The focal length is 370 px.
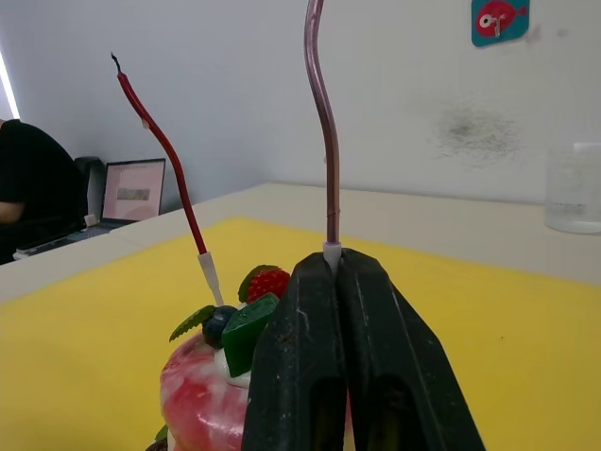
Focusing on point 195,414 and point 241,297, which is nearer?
point 195,414

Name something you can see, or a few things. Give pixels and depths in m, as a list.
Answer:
- upright purplish wavy candle (329,130): 0.088 m

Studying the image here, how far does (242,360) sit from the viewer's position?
0.113 metres

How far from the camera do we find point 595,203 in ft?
1.315

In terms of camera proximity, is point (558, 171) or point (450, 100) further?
point (450, 100)

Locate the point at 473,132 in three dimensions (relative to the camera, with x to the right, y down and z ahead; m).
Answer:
(0.267, -0.143, 0.560)

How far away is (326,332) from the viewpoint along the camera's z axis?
63mm

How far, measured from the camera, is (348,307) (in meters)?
0.073

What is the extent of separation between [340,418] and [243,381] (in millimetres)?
58

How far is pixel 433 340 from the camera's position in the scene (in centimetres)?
6.6

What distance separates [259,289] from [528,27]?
21.56 inches

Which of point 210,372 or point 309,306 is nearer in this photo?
point 309,306

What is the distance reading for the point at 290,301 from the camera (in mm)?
72

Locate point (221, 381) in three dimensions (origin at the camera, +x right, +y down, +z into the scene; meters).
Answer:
(-0.024, 0.048, 0.112)

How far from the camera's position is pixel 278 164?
0.853m

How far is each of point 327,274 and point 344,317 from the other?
0.034 feet

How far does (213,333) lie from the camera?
12.5 centimetres

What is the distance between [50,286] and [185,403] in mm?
366
